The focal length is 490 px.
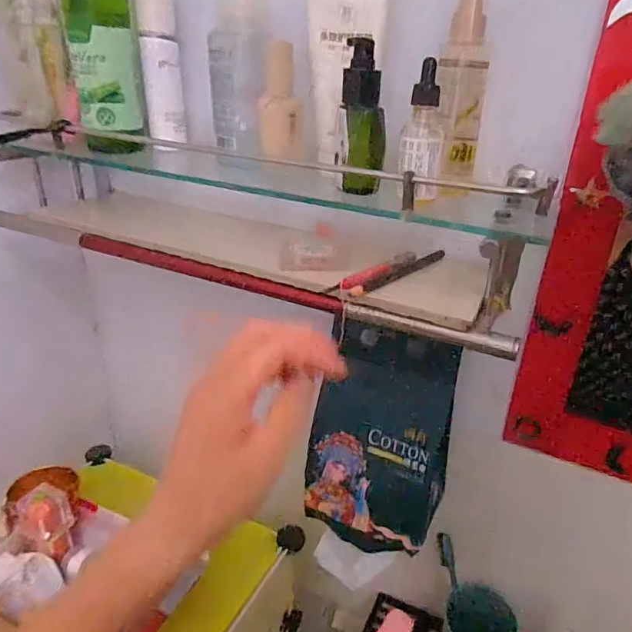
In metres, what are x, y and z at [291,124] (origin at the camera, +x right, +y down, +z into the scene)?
(-0.018, -0.168, 0.427)

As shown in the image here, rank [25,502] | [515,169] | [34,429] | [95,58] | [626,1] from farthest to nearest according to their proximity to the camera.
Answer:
[34,429]
[25,502]
[95,58]
[515,169]
[626,1]

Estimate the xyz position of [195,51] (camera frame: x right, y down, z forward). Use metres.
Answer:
(-0.119, -0.271, 0.507)

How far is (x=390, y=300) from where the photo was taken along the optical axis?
38.6cm

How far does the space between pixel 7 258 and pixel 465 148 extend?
556 millimetres

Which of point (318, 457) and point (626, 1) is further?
point (318, 457)

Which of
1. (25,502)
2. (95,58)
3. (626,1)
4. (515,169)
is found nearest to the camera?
(626,1)

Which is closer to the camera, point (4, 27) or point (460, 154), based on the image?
point (460, 154)

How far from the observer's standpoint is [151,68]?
19.52 inches

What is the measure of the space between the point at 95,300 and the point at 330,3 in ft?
1.754

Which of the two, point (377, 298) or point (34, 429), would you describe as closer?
point (377, 298)

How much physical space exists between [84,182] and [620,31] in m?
0.587

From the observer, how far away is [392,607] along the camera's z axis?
0.673 metres

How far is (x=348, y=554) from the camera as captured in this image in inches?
21.48

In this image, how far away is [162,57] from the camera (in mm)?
496

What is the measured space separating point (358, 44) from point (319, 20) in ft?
0.210

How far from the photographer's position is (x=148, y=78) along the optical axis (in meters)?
0.499

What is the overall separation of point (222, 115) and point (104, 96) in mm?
120

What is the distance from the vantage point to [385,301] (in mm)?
386

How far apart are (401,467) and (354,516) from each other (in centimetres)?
7.9

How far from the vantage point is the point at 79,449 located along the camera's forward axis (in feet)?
2.598

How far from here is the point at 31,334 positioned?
71.3cm

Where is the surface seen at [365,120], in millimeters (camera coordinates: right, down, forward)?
(42, -157, 384)
